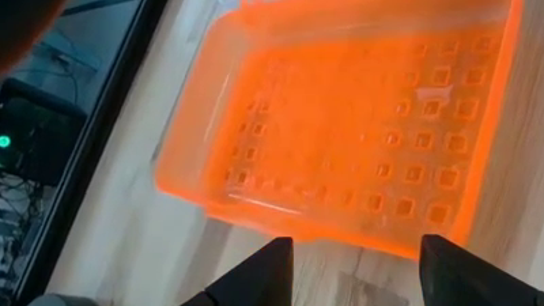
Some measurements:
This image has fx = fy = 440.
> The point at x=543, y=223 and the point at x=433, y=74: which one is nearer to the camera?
The point at x=543, y=223.
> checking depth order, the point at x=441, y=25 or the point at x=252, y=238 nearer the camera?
The point at x=441, y=25.
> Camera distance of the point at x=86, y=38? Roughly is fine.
334 cm.
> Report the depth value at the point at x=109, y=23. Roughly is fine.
318 cm.
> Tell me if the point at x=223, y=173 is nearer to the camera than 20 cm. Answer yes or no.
No.
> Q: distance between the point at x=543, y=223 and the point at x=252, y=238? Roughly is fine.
16 cm.
